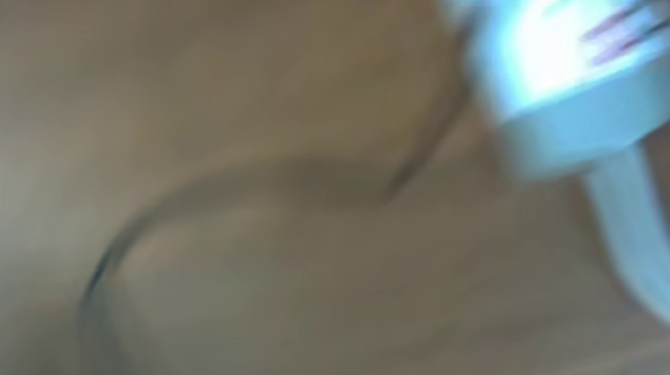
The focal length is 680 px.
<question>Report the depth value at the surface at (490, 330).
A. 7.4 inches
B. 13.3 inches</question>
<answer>B</answer>
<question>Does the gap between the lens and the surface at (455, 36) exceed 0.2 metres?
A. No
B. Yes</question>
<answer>B</answer>
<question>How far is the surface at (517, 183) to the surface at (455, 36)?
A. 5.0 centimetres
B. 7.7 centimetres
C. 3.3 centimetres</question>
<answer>B</answer>
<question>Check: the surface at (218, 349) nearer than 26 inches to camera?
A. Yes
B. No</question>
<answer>A</answer>
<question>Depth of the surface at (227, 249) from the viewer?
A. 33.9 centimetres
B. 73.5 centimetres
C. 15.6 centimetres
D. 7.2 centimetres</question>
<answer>A</answer>
